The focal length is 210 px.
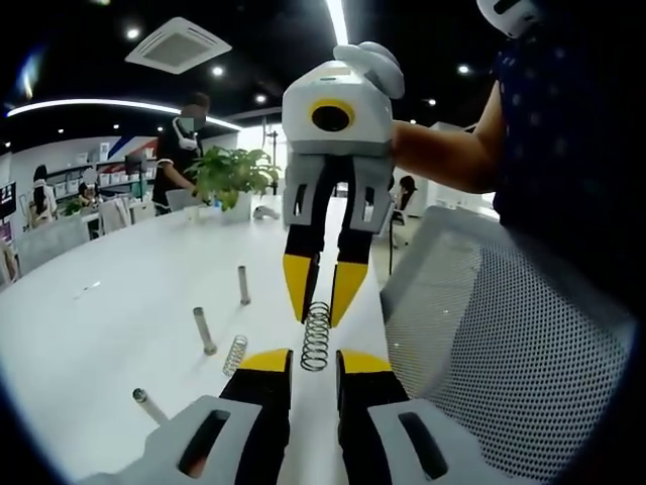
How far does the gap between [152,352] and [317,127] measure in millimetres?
285

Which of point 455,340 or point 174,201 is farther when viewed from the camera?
point 174,201

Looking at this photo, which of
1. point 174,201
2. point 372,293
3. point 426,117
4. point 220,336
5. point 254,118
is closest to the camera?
point 220,336

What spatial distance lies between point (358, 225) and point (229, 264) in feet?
1.21

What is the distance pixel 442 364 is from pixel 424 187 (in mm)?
4691

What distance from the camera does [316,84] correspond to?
9.5 centimetres

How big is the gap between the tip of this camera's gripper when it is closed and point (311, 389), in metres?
0.09

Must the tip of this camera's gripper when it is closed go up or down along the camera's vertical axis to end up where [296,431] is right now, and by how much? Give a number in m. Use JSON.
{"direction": "down", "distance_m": 0.086}

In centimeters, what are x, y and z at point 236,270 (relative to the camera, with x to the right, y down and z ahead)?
(-16.5, 3.9, 40.8)

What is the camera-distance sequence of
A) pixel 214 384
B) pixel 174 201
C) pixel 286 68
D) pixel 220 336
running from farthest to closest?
pixel 286 68, pixel 174 201, pixel 220 336, pixel 214 384

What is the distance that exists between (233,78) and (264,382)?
4.26 metres

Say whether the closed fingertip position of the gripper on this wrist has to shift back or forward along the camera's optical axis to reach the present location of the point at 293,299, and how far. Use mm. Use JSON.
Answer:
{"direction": "forward", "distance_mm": 31}

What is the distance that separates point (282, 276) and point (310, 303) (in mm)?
251

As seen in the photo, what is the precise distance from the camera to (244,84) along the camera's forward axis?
2858 mm

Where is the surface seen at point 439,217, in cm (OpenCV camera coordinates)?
(17.4, -4.8, 27.0)

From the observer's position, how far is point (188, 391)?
14.2 centimetres

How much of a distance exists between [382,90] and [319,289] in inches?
11.93

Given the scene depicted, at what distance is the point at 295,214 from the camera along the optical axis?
156 millimetres

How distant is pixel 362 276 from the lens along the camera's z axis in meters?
0.14

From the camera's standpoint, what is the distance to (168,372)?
6.14 inches

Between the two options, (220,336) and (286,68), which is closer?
(220,336)

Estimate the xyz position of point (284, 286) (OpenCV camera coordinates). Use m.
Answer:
(-0.059, 0.060, 0.359)

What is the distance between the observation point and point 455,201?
3.20 metres

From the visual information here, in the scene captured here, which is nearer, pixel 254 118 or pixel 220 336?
pixel 220 336

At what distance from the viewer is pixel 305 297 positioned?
14.5 centimetres

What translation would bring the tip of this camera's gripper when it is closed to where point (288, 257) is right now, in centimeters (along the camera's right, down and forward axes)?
(-2.5, -5.4, 3.4)

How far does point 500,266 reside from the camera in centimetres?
15.0
